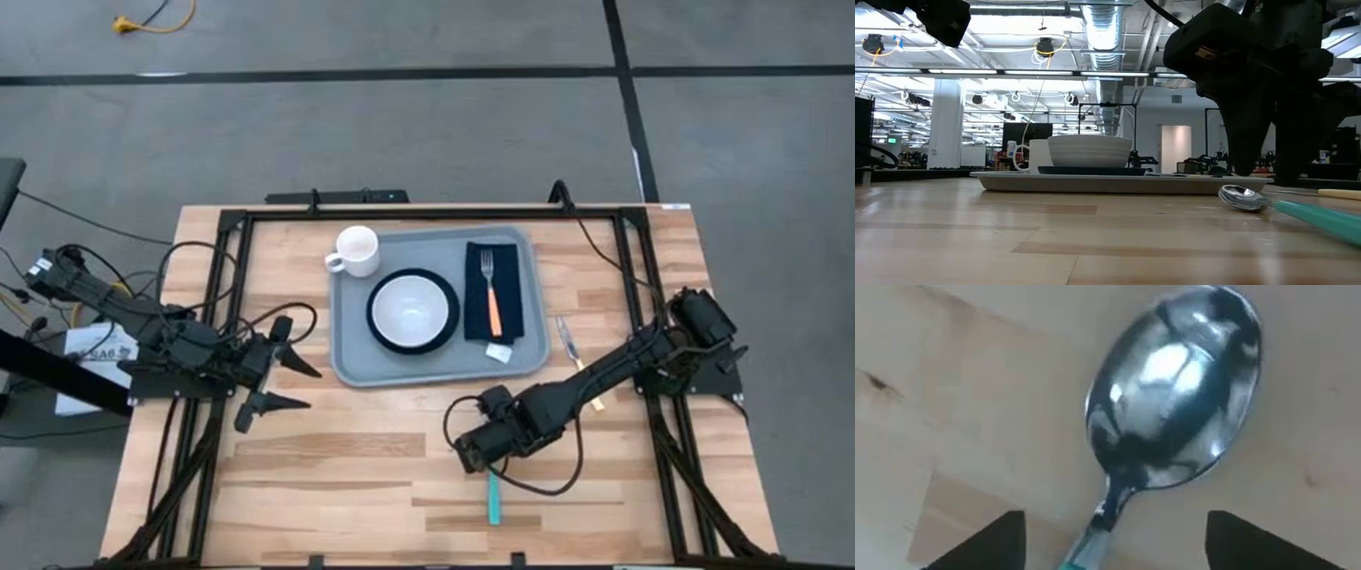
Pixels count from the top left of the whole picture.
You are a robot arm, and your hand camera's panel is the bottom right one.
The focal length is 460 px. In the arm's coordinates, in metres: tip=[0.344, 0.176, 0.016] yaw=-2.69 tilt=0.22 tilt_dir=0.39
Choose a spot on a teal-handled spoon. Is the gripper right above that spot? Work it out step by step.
Teal-handled spoon: at (1145, 446)
Spot straight below the gripper: (1127, 494)
Error right in the image ≈ 0.004 m
Error up in the image ≈ 0.016 m
Image right, in the arm's axes = (cos(yaw), sin(yaw)) = (cos(-2.69), sin(-2.69)) = (-0.900, -0.436)
Image up, in the arm's axes = (-sin(yaw), cos(yaw)) = (0.436, -0.900)
Move = error right · image right + error up · image up = 0.004 · (-0.900, -0.436) + 0.016 · (0.436, -0.900) = (0.003, -0.016) m
Goal = tip + move = (0.344, 0.176) + (0.003, -0.016) = (0.347, 0.160) m
Distance to move = √(0.003² + (-0.016)²) = 0.016 m
Lined up (within 0.02 m)? 0.016 < 0.02, so yes
